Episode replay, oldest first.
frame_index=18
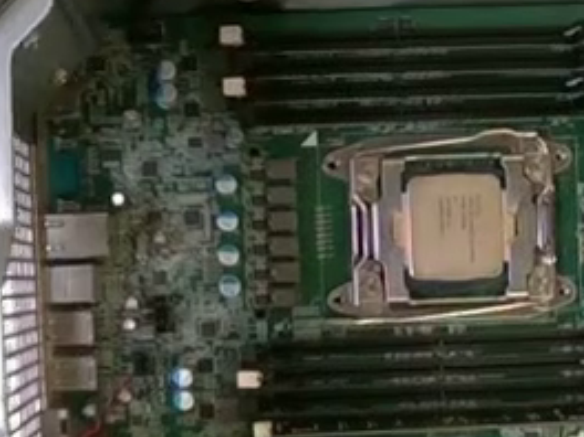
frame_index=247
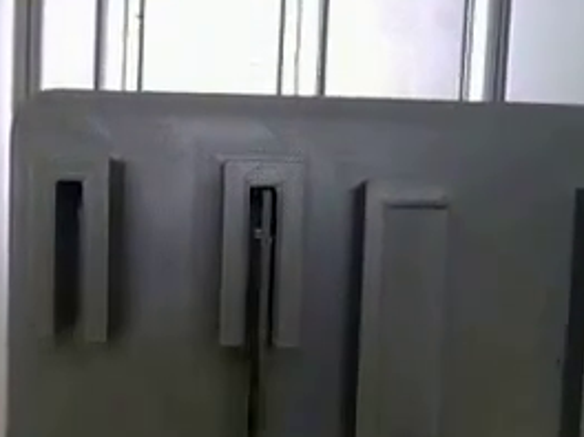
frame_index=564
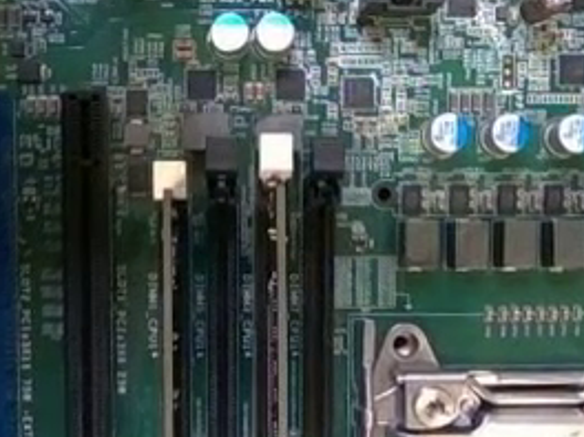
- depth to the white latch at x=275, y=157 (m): 0.17
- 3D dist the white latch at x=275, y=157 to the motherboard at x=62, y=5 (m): 0.06
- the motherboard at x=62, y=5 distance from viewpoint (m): 0.19
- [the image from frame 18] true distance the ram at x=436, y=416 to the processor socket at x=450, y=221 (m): 0.08
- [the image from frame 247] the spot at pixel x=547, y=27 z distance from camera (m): 0.20
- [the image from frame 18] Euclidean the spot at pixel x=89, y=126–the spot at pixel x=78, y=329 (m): 0.08
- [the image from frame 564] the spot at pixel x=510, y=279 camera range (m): 0.19
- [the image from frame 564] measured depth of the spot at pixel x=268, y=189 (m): 0.18
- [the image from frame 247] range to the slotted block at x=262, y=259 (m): 0.16
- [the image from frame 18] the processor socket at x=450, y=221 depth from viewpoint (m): 0.36
